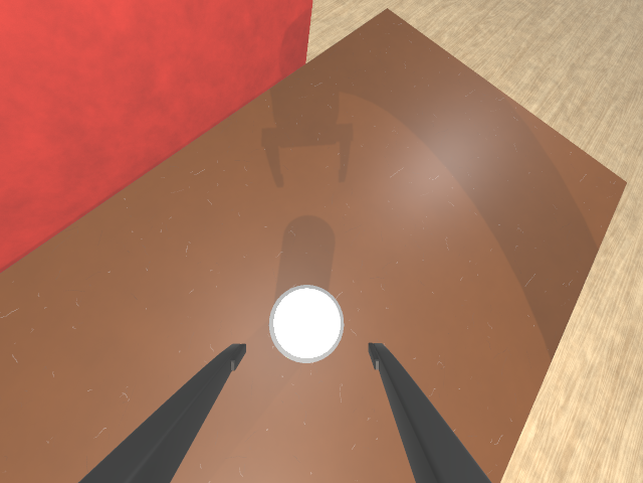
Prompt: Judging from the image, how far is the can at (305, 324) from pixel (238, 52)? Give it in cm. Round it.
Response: 68

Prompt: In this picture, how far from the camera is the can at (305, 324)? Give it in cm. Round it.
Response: 24

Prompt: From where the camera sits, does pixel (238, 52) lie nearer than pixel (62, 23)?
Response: no

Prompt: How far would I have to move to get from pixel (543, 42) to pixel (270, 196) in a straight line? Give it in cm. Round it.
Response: 268

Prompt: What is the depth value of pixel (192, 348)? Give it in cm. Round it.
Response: 33

